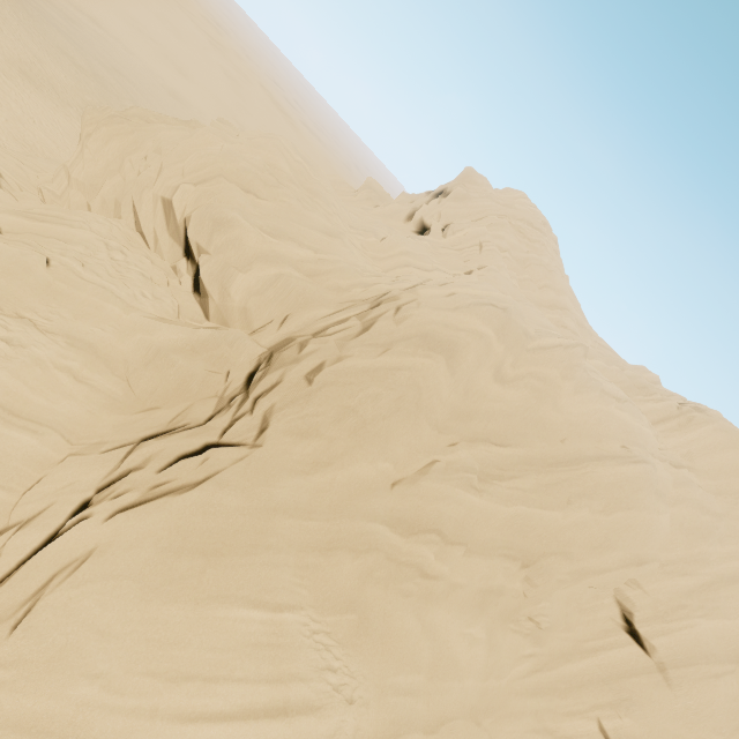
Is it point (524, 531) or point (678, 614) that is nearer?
point (524, 531)

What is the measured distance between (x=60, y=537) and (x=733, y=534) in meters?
21.0

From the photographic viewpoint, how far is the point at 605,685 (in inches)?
491

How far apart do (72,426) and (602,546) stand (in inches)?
660

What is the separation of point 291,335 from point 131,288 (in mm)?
6262

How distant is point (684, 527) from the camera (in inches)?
522

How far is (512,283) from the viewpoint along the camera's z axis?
56.5ft

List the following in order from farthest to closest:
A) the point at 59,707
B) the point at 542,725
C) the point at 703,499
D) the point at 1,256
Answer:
the point at 703,499
the point at 542,725
the point at 1,256
the point at 59,707

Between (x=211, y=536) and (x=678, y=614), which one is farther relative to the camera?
(x=678, y=614)

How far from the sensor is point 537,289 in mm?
18531

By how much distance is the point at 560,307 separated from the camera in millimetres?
18438

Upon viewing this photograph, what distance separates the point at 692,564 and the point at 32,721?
18.1 metres

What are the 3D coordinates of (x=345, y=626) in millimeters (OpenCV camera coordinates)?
(-535, 5802, 8344)

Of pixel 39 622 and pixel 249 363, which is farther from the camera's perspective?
pixel 249 363

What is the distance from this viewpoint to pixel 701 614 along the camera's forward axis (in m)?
12.5

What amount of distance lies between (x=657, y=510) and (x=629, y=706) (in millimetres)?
6399

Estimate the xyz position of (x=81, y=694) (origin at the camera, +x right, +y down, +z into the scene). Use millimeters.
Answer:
(-4791, 5405, 6145)

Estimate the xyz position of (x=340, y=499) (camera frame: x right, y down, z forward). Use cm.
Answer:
(-73, 324, 922)

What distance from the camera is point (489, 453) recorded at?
37.5 feet

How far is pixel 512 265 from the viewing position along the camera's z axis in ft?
61.2

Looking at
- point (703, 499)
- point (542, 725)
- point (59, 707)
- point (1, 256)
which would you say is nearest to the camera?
point (59, 707)

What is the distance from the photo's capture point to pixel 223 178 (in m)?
13.2

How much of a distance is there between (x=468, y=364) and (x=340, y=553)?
230 inches
